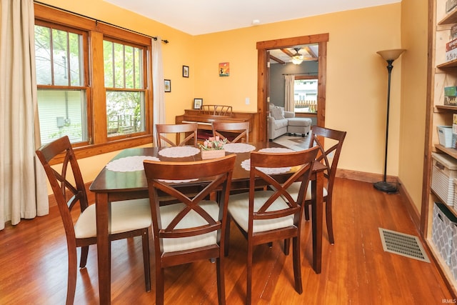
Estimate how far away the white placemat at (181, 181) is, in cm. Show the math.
Edge pixels: (158, 180), (198, 179)
Actual size ≈ 22.1 cm
Size in pixels = √((198 − 158)² + (180 − 179)²) = 40 px
Focal length ≈ 280 px
Distance from the camera = focal length × actual size / size in pixels = 280 × 22.1 / 40 = 154.7 cm
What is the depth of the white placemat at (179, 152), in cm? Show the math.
Edge pixels: (157, 153), (200, 151)
Actual size ≈ 35.6 cm
Size in pixels = √((200 − 157)² + (153 − 151)²) = 43 px
Distance from the camera = focal length × actual size / size in pixels = 280 × 35.6 / 43 = 231.8 cm
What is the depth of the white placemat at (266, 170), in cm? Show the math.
Edge pixels: (240, 162), (287, 172)
Actual size ≈ 30.6 cm
Size in pixels = √((287 − 240)² + (172 − 162)²) = 48 px
Distance from the camera = focal length × actual size / size in pixels = 280 × 30.6 / 48 = 178.5 cm
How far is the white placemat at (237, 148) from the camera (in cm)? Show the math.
Edge pixels: (223, 148), (255, 148)
Actual size ≈ 29.8 cm
Size in pixels = 255 − 223 = 32 px
Distance from the camera = focal length × actual size / size in pixels = 280 × 29.8 / 32 = 260.8 cm
